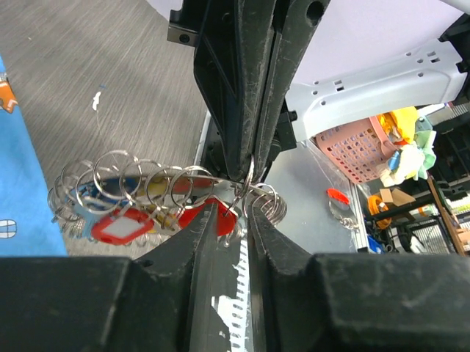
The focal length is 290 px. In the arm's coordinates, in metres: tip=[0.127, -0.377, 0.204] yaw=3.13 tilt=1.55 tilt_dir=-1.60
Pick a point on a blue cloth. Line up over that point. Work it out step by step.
Blue cloth: at (28, 234)
Where the gripper would land: (91, 289)
Offset right in the picture ≈ -0.065 m
Offset up in the picture ≈ 0.028 m
Picture right, in the arm's axes = (cos(yaw), sin(yaw)) = (cos(3.13), sin(3.13)) = (-1.000, 0.012)
Picture up, in the arm's axes = (-sin(yaw), cos(yaw)) = (-0.012, -1.000)
Move = offset right · picture right + offset up · picture up = -0.065 · (-1.000, 0.012) + 0.028 · (-0.012, -1.000) = (0.065, -0.029) m
Target = tip + move = (0.127, -0.377) + (0.065, -0.029) = (0.192, -0.406) m
Length of the move = √(0.065² + (-0.029)²) = 0.071 m
Lined up before moving (within 0.02 m)? 0.071 ≥ 0.02, so no
